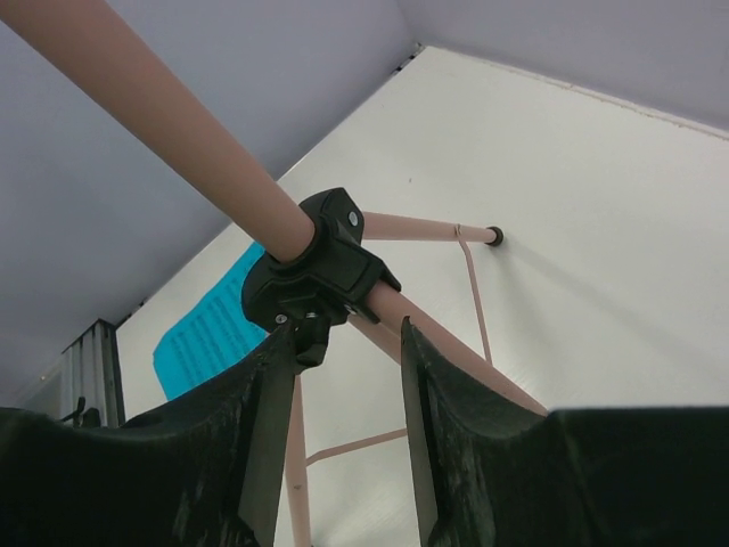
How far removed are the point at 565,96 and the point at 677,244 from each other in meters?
0.240

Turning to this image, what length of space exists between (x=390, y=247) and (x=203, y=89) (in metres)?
0.392

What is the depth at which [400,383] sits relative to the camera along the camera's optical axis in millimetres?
430

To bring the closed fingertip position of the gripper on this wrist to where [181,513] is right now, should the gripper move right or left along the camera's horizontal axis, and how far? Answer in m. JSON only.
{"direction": "left", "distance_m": 0.019}

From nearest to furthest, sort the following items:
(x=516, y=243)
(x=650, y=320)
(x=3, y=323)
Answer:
(x=650, y=320), (x=516, y=243), (x=3, y=323)

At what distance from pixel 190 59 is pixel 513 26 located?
444 mm

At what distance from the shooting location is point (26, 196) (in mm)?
636

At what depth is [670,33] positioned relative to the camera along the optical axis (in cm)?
38.5

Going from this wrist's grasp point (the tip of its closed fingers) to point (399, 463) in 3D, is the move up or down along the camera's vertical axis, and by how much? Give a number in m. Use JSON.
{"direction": "down", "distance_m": 0.143}

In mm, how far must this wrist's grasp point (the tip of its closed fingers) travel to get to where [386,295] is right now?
20

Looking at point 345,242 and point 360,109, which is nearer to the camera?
point 345,242

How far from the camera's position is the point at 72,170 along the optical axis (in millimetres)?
645

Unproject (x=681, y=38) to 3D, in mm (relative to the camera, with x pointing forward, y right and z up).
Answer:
(379, 269, 204)

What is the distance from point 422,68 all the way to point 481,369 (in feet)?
2.134

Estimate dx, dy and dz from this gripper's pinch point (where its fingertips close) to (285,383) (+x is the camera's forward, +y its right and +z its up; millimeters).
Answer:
(-29, -16, -9)

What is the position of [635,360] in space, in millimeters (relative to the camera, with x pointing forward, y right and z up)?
(340, 205, -65)

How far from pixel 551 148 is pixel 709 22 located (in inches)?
6.52

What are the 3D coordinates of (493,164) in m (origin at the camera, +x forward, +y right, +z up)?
(0.520, 0.147, 0.130)

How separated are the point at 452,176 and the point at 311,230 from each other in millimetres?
420

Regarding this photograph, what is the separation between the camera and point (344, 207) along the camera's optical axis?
0.180m

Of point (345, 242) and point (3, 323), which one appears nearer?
point (345, 242)

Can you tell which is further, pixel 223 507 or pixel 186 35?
pixel 186 35

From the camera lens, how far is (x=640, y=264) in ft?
1.233

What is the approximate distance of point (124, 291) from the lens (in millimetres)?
780

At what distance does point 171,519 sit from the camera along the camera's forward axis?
2.25 inches

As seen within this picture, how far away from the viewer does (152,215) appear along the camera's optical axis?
732mm

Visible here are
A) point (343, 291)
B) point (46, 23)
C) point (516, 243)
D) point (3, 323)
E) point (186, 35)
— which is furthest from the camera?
point (3, 323)
